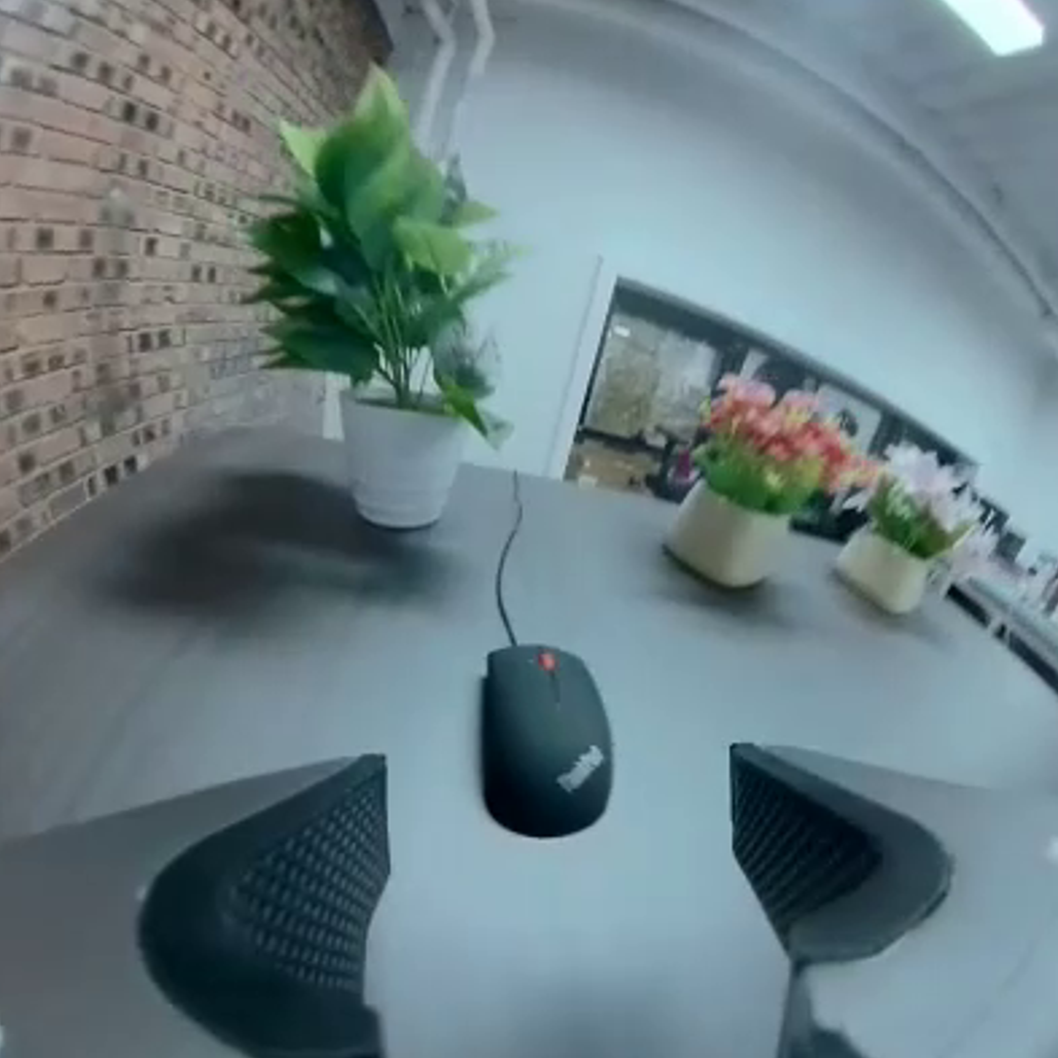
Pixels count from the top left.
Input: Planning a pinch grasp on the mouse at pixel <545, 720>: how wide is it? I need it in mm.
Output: 60 mm
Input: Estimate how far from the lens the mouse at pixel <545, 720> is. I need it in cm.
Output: 18.5 cm
